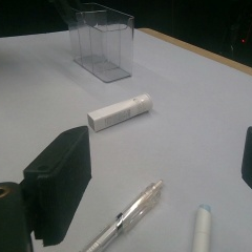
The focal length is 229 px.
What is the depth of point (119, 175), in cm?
23.2
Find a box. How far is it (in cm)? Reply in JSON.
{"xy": [103, 44], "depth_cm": 35.7}
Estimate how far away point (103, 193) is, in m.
0.213
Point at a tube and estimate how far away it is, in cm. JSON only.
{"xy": [120, 111], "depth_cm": 29.3}
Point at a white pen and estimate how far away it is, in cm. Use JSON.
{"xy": [202, 227], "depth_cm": 18.1}
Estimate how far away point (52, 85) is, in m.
0.373
